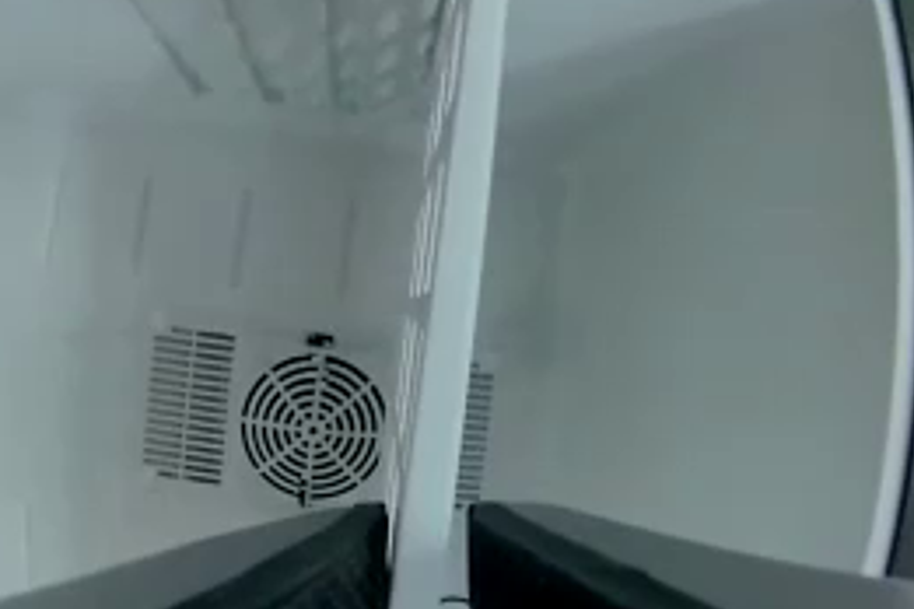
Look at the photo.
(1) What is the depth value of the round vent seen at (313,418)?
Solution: 27.3 centimeters
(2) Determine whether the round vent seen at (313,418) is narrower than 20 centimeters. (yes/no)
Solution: yes
